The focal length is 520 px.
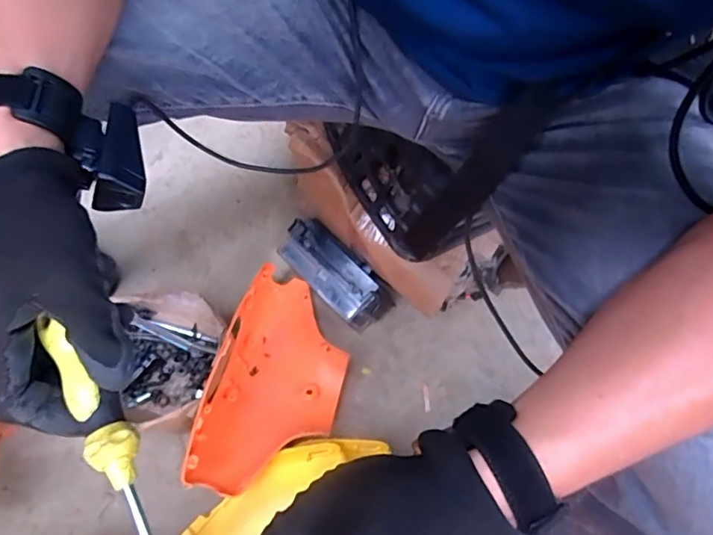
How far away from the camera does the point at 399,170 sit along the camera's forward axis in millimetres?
602

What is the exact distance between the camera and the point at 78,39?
31.3 cm

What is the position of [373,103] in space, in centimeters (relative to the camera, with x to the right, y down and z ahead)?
(1.4, -14.0, 44.7)

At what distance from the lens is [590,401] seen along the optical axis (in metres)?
0.252

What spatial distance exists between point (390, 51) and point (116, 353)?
294 millimetres

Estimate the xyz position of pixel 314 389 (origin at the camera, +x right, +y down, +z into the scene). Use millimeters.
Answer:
(-57, 165, 700)

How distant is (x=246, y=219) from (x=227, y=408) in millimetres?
301

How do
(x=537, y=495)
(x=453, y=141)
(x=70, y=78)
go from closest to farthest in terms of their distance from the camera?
(x=537, y=495)
(x=70, y=78)
(x=453, y=141)

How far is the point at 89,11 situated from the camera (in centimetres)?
32.0

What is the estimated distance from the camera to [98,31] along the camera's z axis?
32.8cm

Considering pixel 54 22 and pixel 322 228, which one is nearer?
pixel 54 22

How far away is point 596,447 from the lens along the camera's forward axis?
9.53 inches

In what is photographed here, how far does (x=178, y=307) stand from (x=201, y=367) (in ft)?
0.302

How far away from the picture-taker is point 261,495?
0.657 meters

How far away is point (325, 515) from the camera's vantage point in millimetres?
266

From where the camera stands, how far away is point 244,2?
391mm

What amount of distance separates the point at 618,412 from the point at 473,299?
56.5 cm

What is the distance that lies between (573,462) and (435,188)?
0.368 meters

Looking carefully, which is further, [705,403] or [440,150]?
[440,150]

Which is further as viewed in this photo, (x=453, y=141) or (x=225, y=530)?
(x=225, y=530)

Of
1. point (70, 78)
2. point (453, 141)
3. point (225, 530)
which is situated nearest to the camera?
point (70, 78)

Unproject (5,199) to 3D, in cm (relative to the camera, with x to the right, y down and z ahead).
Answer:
(-17.2, -3.3, 24.9)

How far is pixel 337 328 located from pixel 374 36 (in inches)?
17.99
